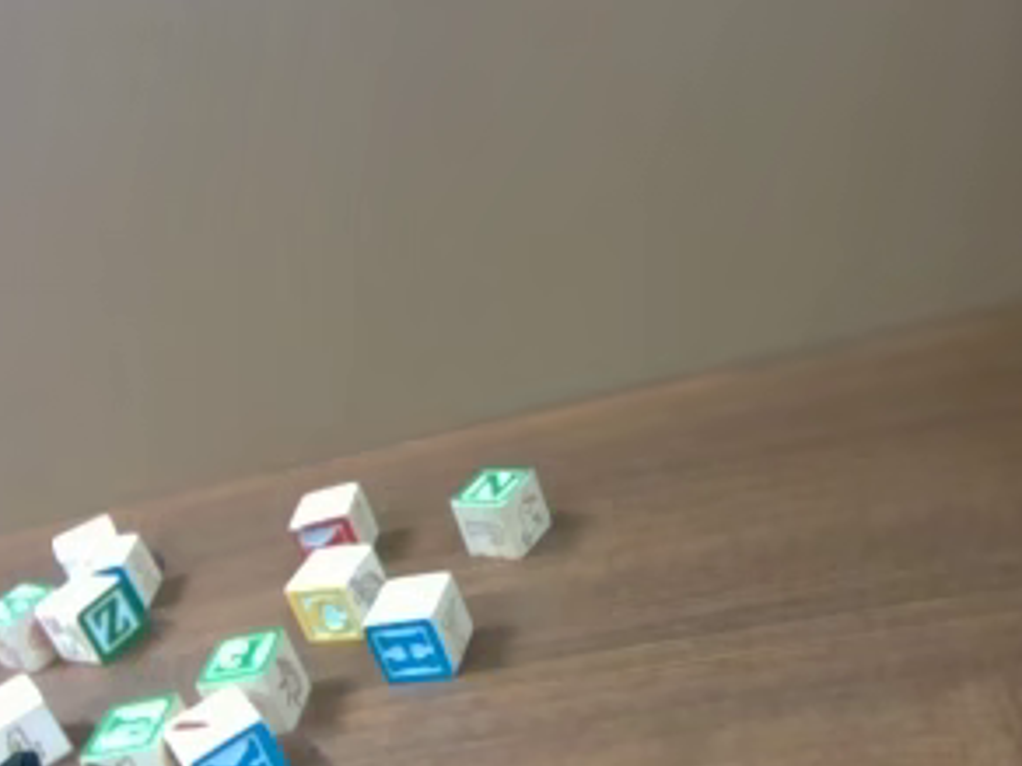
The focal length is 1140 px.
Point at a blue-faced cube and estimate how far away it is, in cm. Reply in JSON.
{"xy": [421, 624], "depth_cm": 43.7}
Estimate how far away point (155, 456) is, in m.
0.675
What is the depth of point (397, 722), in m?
0.427
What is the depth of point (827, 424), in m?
0.542
